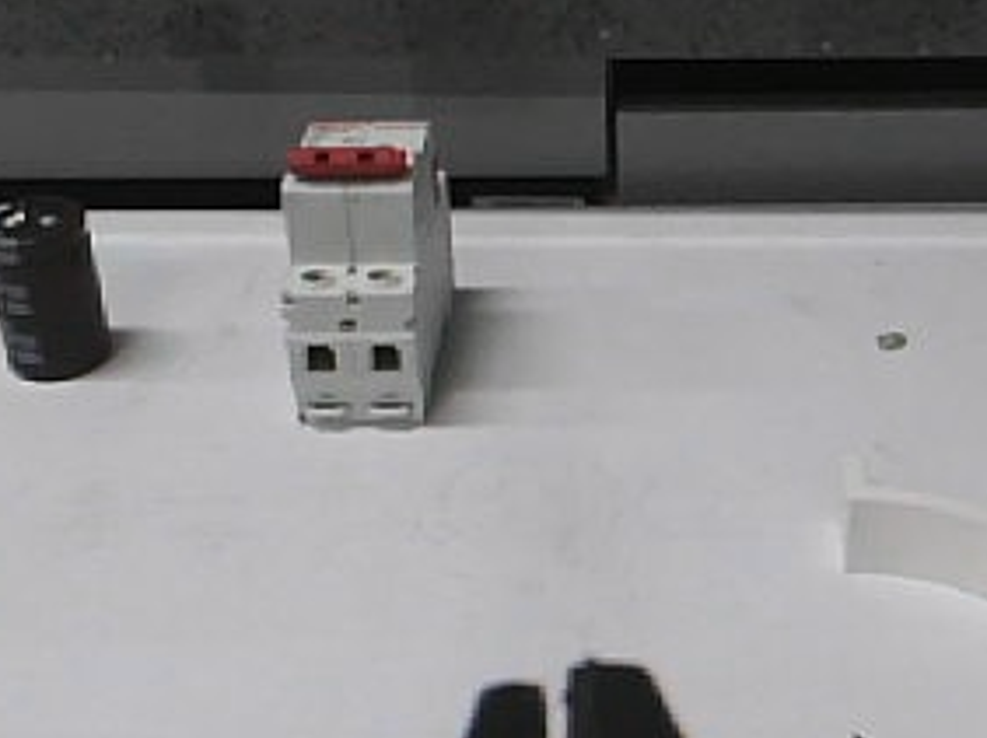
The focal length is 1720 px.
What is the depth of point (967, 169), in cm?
57.1
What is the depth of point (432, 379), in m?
0.491
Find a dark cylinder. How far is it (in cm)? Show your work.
Location: (33, 239)
Edge pixels: (24, 201), (67, 374)
Size in the image = sqrt((67 - 24)^2 + (374 - 201)^2) = 178 px
Physical size: about 5.1 cm
Distance = focal length * physical size / size in the image = 1720 * 5.1 / 178 = 49.3 cm
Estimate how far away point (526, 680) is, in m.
0.380
